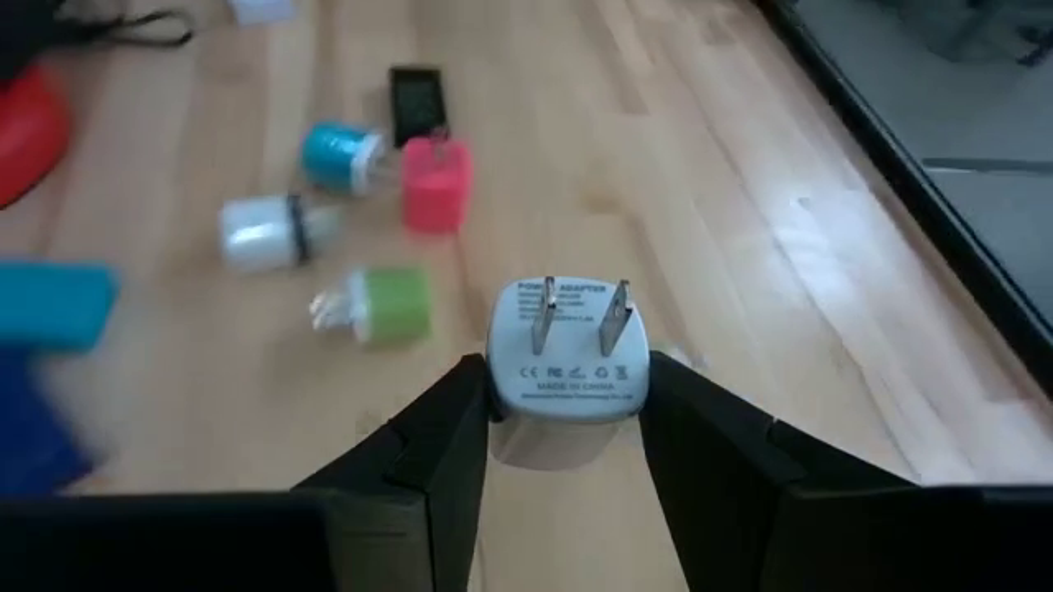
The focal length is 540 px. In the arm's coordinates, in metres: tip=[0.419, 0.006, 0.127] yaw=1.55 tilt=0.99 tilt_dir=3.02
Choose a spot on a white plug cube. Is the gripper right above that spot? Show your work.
White plug cube: pixel (565, 365)
Where the gripper would land: (577, 383)
Offset right in the image ≈ -0.004 m
Offset up in the image ≈ -0.001 m
Image right, in the arm's axes = (cos(yaw), sin(yaw)) = (cos(1.55), sin(1.55)) = (0.021, 1.000)
Image up, in the arm's axes = (-sin(yaw), cos(yaw)) = (-1.000, 0.021)
Move = offset right × image right + offset up × image up = -0.004 × (0.021, 1.000) + (-0.001) × (-1.000, 0.021) = (0.001, -0.004) m
Goal = tip + move = (0.419, 0.006) + (0.001, -0.004) = (0.420, 0.002) m
Distance to move = √(0.001² + (-0.004)²) = 0.004 m
Lined up (within 0.02 m)? 0.004 < 0.02, so yes
